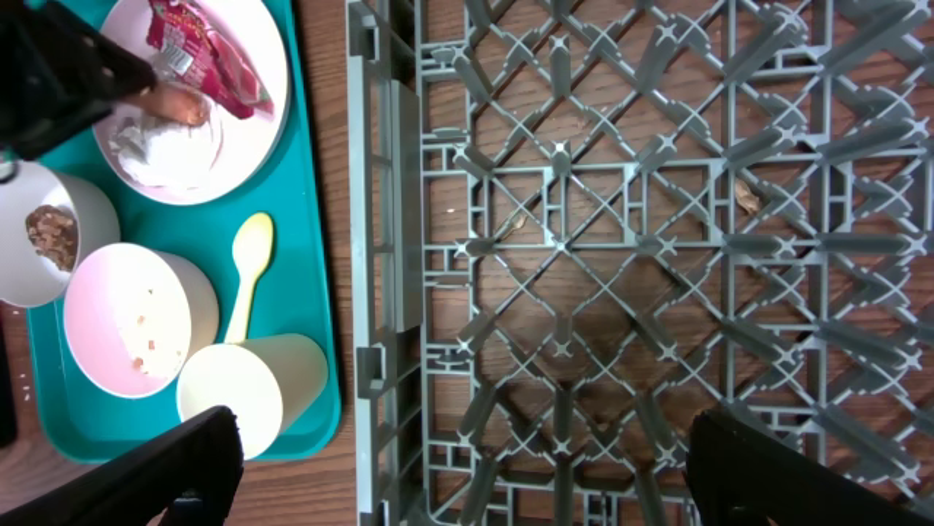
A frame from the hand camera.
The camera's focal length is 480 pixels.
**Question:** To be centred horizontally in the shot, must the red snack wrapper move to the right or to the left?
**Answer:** right

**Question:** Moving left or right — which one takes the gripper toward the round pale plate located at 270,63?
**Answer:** left

